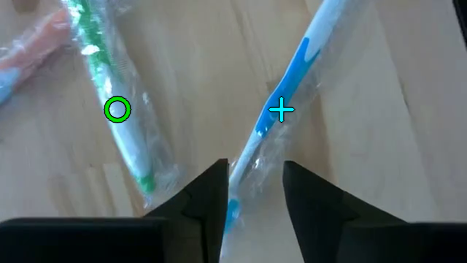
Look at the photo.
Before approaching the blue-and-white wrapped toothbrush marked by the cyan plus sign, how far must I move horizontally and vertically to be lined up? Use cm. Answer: 1.6 centimetres right, 2.2 centimetres up
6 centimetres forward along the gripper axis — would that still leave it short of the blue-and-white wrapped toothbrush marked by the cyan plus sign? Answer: No
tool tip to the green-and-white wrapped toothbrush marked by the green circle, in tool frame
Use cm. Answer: 7.3 centimetres left, 2.4 centimetres up, 2.5 centimetres forward
